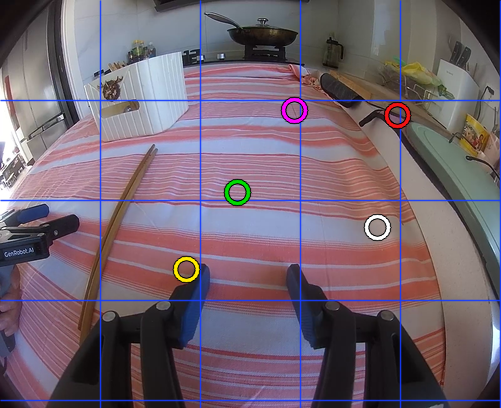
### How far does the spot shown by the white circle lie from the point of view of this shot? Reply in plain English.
The spot shown by the white circle is at a depth of 13.6 centimetres.

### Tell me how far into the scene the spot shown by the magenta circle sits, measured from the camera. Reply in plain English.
The depth of the spot shown by the magenta circle is 29.2 centimetres.

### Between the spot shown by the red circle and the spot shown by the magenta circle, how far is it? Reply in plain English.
From the spot shown by the magenta circle to the spot shown by the red circle it is 17.6 centimetres.

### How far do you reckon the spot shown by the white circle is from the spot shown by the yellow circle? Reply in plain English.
The spot shown by the white circle and the spot shown by the yellow circle are 15.4 centimetres apart.

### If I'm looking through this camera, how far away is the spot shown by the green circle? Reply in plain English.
The distance from the camera to the spot shown by the green circle is 16.9 centimetres.

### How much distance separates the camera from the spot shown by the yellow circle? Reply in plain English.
The spot shown by the yellow circle sits 12.3 centimetres from the camera.

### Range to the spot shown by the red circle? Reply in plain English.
Measured from the camera, the spot shown by the red circle is 18.3 centimetres away.

